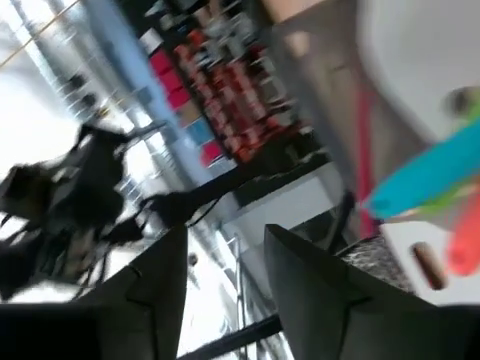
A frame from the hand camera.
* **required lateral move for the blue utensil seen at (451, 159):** right
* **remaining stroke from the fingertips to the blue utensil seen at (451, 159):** 2.4 cm
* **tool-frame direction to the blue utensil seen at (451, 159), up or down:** up
